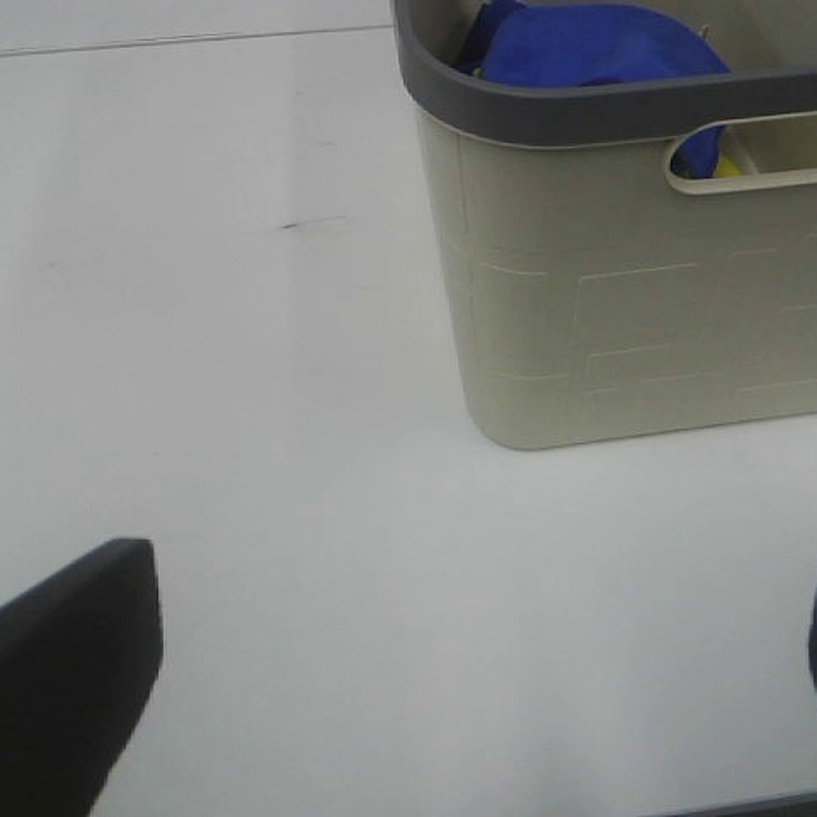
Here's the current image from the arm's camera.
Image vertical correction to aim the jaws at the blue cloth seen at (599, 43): up
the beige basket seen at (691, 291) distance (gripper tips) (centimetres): 25
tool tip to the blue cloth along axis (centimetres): 43
